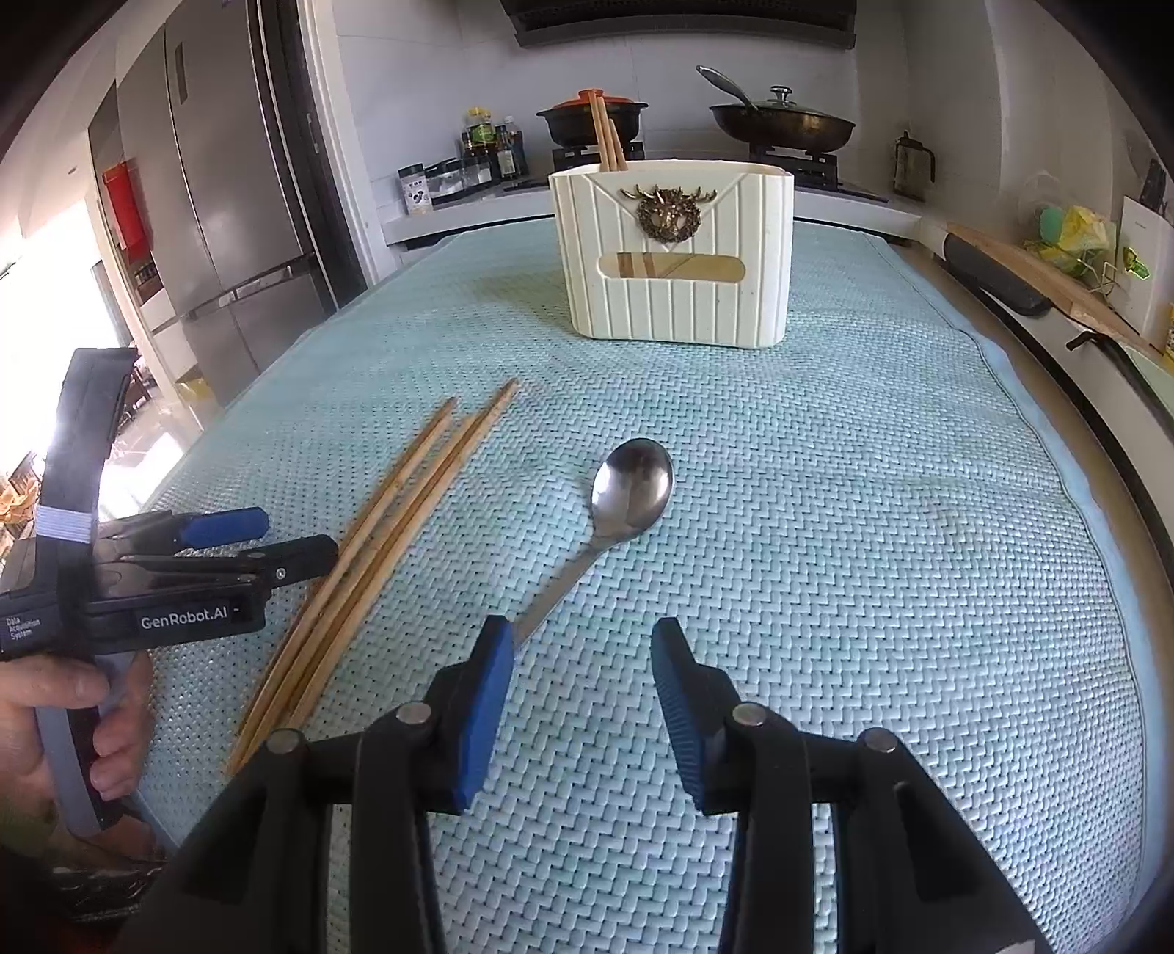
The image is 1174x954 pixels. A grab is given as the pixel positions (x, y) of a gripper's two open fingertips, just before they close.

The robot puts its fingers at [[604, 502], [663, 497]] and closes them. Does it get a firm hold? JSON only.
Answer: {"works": false, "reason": "too_narrow"}

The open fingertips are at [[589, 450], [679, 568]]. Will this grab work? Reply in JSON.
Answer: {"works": true}

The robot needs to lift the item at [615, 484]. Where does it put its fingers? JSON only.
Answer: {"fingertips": [[569, 503], [699, 495]]}

